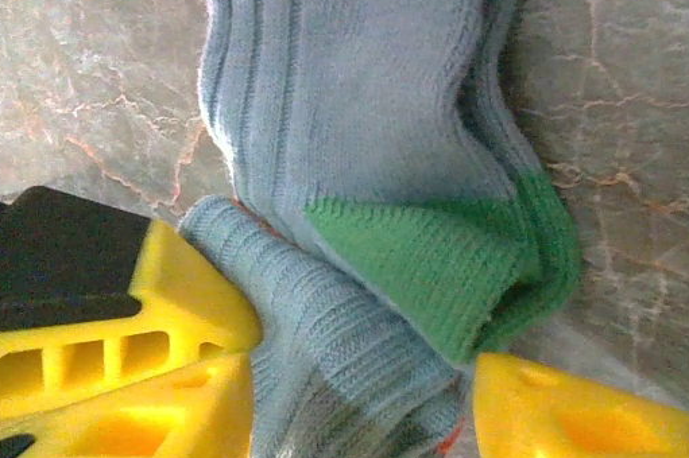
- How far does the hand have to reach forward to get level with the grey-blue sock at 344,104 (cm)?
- Around 4.0 cm forward.
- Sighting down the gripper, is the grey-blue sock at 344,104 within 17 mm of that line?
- No.
